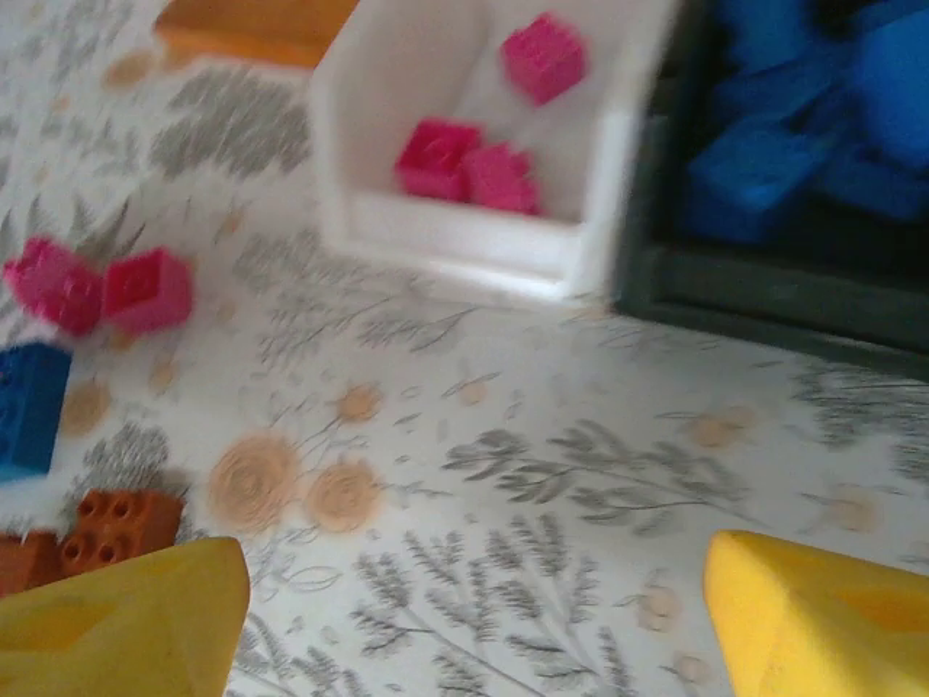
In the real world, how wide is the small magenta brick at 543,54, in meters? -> about 0.038 metres
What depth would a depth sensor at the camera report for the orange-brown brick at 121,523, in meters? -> about 0.215 metres
